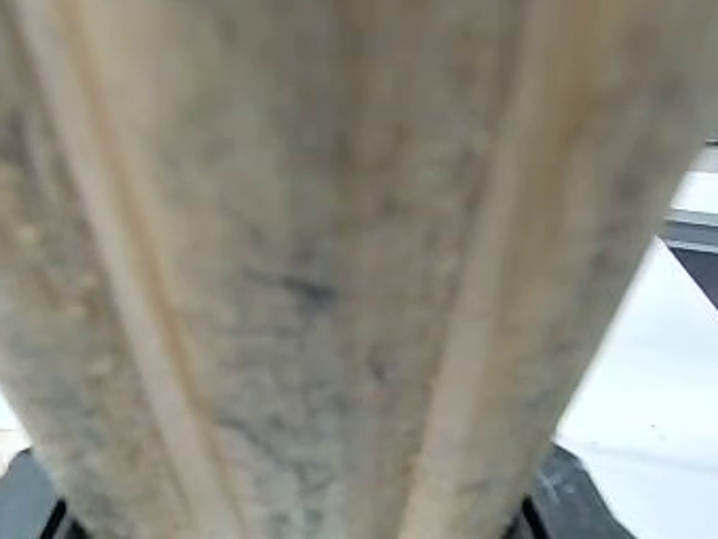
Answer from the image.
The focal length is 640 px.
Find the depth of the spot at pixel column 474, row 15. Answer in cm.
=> 3.7 centimetres
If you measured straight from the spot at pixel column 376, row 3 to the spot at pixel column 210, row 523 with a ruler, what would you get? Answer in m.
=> 0.046 metres
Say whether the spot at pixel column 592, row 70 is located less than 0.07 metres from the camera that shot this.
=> Yep
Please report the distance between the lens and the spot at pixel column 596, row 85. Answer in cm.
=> 4.0 centimetres
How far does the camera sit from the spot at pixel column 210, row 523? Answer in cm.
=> 5.8 centimetres
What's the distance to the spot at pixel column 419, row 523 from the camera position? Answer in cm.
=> 5.9 centimetres
